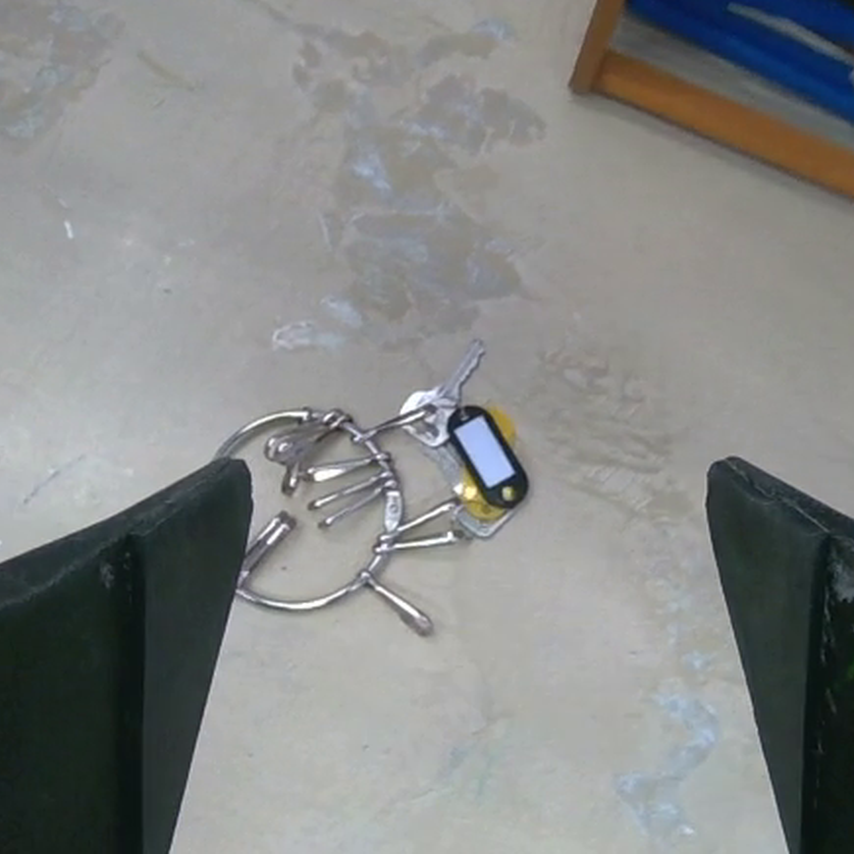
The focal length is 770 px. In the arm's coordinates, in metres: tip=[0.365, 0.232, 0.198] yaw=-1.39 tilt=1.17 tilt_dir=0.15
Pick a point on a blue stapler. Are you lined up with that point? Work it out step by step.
Blue stapler: pixel (786, 10)
Going straight down, the gripper lands at: (448, 550)
Offset right in the image ≈ 0.156 m
Offset up in the image ≈ 0.249 m
Image right, in the arm's axes = (cos(yaw), sin(yaw)) = (cos(-1.39), sin(-1.39)) = (0.180, -0.984)
Image up, in the arm's axes = (-sin(yaw), cos(yaw)) = (0.984, 0.180)
Move = offset right × image right + offset up × image up = 0.156 × (0.180, -0.984) + 0.249 × (0.984, 0.180) = (0.273, -0.109) m
Target = tip + move = (0.365, 0.232) + (0.273, -0.109) = (0.638, 0.123) m
Length of the move = √(0.273² + (-0.109)²) = 0.294 m
Lined up (within 0.02 m)? 0.294 ≥ 0.02, so no
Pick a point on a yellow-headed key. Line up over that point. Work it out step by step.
Yellow-headed key: pixel (476, 497)
Going straight down, the gripper lands at: (448, 550)
Offset right in the image ≈ 0.012 m
Offset up in the image ≈ 0.022 m
Image right, in the arm's axes = (cos(yaw), sin(yaw)) = (cos(-1.39), sin(-1.39)) = (0.180, -0.984)
Image up, in the arm's axes = (-sin(yaw), cos(yaw)) = (0.984, 0.180)
Move = offset right × image right + offset up × image up = 0.012 × (0.180, -0.984) + 0.022 × (0.984, 0.180) = (0.024, -0.008) m
Target = tip + move = (0.365, 0.232) + (0.024, -0.008) = (0.389, 0.224) m
Length of the move = √(0.024² + (-0.008)²) = 0.025 m
Lined up to begin with (within 0.02 m)? 0.025 ≥ 0.02, so no
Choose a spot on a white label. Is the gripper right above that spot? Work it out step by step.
White label: pixel (487, 456)
Going straight down, the gripper lands at: (448, 550)
Offset right in the image ≈ 0.016 m
Offset up in the image ≈ 0.040 m
Image right, in the arm's axes = (cos(yaw), sin(yaw)) = (cos(-1.39), sin(-1.39)) = (0.180, -0.984)
Image up, in the arm's axes = (-sin(yaw), cos(yaw)) = (0.984, 0.180)
Move = offset right × image right + offset up × image up = 0.016 × (0.180, -0.984) + 0.040 × (0.984, 0.180) = (0.042, -0.009) m
Target = tip + move = (0.365, 0.232) + (0.042, -0.009) = (0.407, 0.223) m
Length of the move = √(0.042² + (-0.009)²) = 0.043 m
Lined up (within 0.02 m)? 0.043 ≥ 0.02, so no
